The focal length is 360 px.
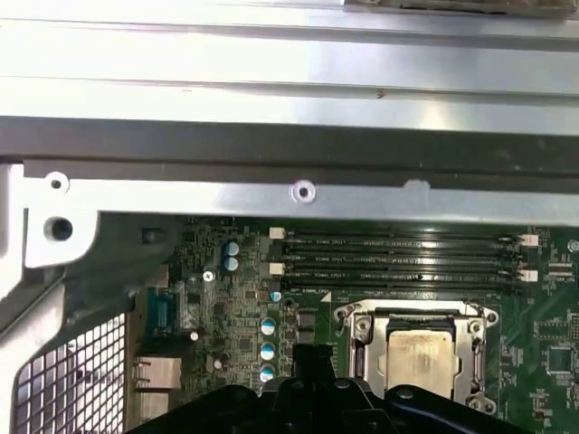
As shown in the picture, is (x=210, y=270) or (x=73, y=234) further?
(x=210, y=270)

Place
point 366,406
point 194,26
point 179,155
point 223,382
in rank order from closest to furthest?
point 179,155
point 366,406
point 223,382
point 194,26

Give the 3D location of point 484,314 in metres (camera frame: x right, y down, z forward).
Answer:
(0.121, 0.057, 0.218)

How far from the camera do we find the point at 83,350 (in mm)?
145

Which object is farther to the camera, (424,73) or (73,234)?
(424,73)

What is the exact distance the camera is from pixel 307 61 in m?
0.25

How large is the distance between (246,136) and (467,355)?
8.23 inches

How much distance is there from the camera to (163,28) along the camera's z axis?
24.6 centimetres

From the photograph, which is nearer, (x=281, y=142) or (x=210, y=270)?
(x=281, y=142)

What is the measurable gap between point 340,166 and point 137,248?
8.9 centimetres

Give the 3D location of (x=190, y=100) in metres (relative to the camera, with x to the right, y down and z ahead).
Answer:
(-0.067, -0.083, 0.246)

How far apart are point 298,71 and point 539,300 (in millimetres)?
217

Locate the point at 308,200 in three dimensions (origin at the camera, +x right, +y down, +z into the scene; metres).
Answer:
(0.004, -0.004, 0.073)

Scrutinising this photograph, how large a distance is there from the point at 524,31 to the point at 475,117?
0.07 meters

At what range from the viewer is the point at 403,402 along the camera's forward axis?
0.339ft

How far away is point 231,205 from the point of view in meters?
0.07

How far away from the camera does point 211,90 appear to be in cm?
24.6

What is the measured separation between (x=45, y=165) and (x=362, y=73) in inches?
8.77

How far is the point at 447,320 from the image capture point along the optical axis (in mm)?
217

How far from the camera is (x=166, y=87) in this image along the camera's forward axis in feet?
0.81

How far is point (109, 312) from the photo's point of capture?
0.17 metres

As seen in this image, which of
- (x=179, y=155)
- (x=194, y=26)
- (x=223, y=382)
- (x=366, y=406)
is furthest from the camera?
(x=194, y=26)

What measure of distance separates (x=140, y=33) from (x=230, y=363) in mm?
229
